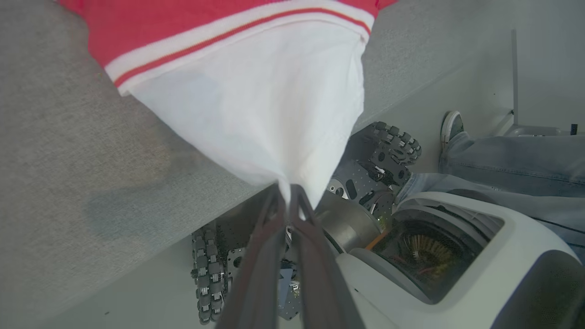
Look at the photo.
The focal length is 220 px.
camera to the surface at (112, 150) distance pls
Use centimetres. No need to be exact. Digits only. 15
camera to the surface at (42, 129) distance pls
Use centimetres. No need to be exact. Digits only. 13
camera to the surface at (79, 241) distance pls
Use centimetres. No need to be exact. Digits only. 16
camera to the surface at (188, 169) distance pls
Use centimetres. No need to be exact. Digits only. 19
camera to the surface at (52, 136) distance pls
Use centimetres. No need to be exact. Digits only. 14
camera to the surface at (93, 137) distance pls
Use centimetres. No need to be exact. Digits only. 15
